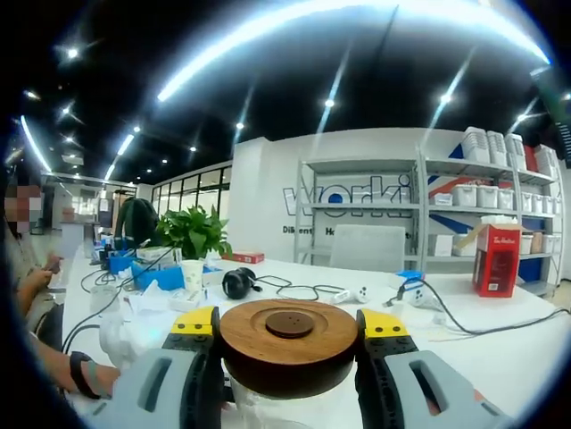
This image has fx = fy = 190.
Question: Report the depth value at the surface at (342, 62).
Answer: About 59.8 inches.

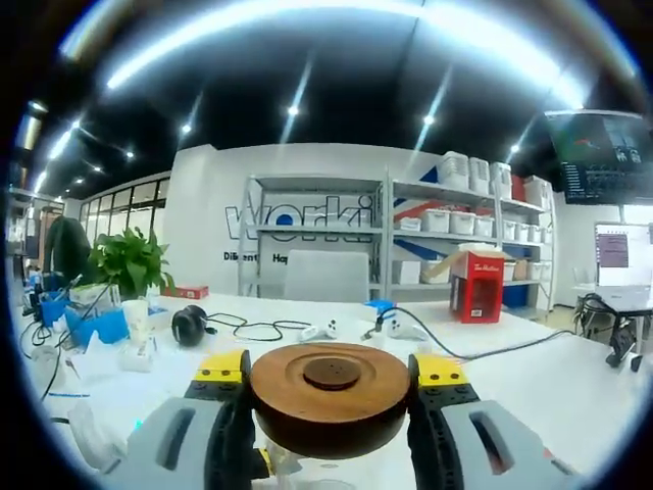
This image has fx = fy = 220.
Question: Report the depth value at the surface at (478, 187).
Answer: About 84.3 inches.

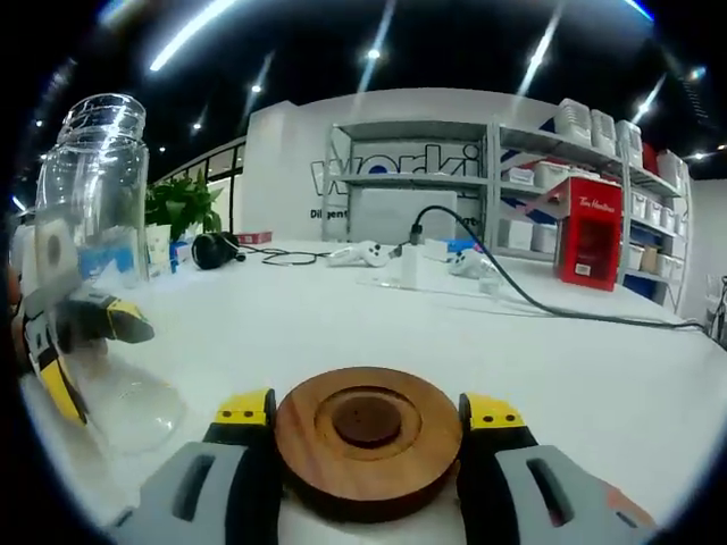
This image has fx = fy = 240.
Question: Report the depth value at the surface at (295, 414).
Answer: About 3.0 inches.

